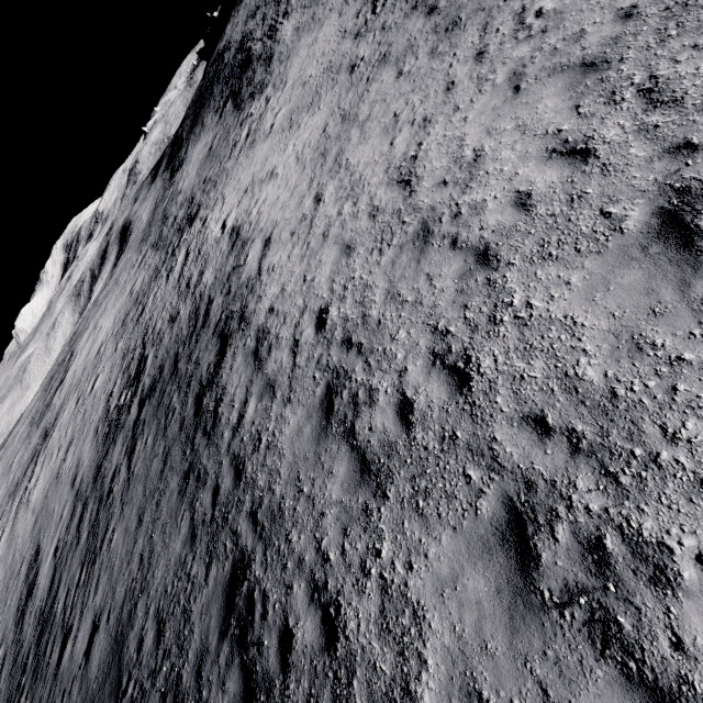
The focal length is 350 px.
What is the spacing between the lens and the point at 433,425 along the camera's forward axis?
527 centimetres

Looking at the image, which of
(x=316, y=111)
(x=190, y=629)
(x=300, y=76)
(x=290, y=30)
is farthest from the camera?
(x=290, y=30)

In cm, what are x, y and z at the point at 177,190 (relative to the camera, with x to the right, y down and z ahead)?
(-2023, -1870, 4084)

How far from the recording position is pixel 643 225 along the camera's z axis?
451cm

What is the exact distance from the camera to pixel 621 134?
5.33m

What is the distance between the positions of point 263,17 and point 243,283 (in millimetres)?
44234

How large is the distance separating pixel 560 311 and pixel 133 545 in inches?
526

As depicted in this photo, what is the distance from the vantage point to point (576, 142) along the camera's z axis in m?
5.83

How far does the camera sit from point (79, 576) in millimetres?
13633

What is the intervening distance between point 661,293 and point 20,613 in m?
27.8

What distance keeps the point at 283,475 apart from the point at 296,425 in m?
1.02

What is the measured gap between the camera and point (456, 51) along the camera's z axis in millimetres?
10289

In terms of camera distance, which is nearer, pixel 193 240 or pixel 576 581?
pixel 576 581

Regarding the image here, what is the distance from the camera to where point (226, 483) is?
855 centimetres

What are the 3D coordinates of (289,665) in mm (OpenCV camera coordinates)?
(-946, 4782, 5359)

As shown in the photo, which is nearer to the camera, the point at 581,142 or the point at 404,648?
the point at 404,648

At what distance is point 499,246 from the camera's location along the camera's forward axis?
5926 millimetres

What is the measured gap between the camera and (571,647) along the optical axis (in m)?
3.28

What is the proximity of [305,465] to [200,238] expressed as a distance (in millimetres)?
19877

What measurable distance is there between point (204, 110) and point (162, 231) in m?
23.9

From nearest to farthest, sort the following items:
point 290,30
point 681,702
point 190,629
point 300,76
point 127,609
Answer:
point 681,702 → point 190,629 → point 127,609 → point 300,76 → point 290,30

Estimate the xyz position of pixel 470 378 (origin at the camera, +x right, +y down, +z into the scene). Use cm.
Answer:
(175, 40, 517)

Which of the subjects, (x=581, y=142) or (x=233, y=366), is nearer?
(x=581, y=142)
